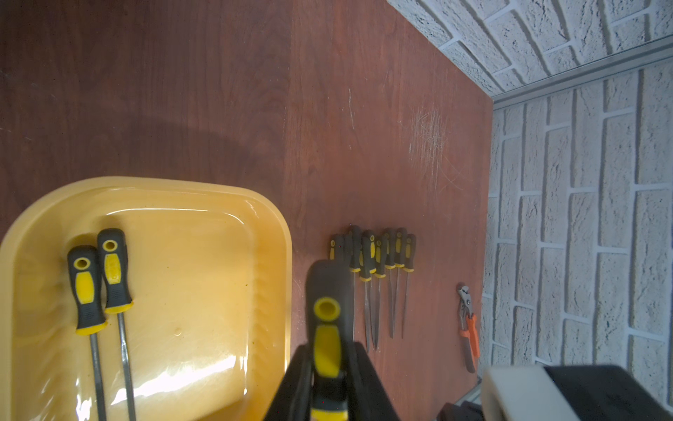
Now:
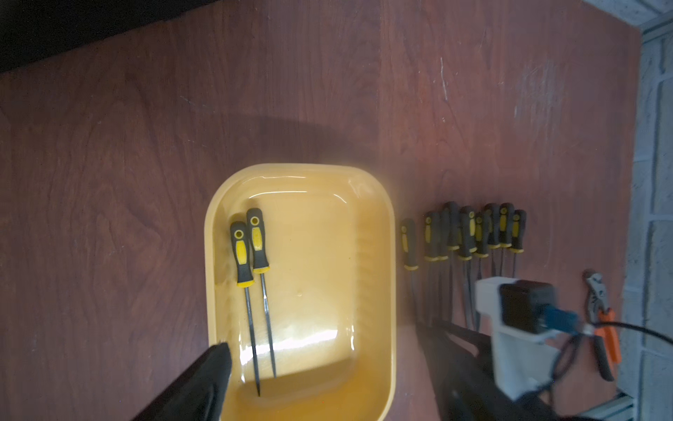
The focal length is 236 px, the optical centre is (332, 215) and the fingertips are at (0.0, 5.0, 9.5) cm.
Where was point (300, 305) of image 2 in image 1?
[179, 347]
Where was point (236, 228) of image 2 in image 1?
[78, 255]
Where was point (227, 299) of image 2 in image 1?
[56, 353]
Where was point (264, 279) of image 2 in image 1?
[123, 320]
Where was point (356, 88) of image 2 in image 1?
[261, 101]
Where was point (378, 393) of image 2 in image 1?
out of view
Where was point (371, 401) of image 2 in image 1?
out of view
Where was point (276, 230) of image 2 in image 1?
[147, 255]
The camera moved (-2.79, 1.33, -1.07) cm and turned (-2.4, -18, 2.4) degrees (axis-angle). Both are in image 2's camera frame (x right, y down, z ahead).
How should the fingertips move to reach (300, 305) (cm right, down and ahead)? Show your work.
Same point in image 1: (179, 347)
Lens distortion: small, but non-square pixels can throw off triangulation
Depth ~ 26.6 cm
Right of the camera ~ -3.5 cm
Down from the camera ~ 9.5 cm
Offset = (right, down, depth) - fingertips = (-3.5, 9.5, 26.6) - (0.0, 5.0, 9.5) = (-3.5, 4.5, 17.1) cm
If I closed now, would that point be between the fingertips? no
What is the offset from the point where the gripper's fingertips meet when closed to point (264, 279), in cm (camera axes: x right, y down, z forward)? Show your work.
Same point in image 1: (123, 320)
Lens distortion: small
Corrected for the turn = (123, 320) rotated by (2.4, 18, -2.4) degrees = (234, 296)
Disparity in x = 234 - 264 = -30 px
Pixels from centre = 234 - 332 = -98 px
Depth = (focal length * move right - pixels from centre * move ahead) / disparity = (236 * (-2.79) - (-98) * (-1.07)) / (-30) = (-658.44 - 104.86) / (-30) = -763.3 / (-30) = 25.4 cm
Right of the camera ~ -7.3 cm
Down from the camera ~ 6.5 cm
Offset = (right, down, depth) - fingertips = (-7.3, 6.5, 25.4) - (0.0, 5.0, 9.5) = (-7.3, 1.5, 15.9) cm
If I closed now, would that point be between the fingertips? no
